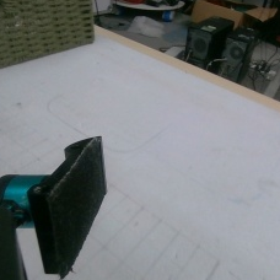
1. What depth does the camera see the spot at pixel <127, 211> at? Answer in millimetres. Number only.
238
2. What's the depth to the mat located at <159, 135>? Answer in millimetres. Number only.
321
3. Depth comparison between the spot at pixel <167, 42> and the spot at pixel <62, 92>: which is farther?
spot at pixel <167, 42>
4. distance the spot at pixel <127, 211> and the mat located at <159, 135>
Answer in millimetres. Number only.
113
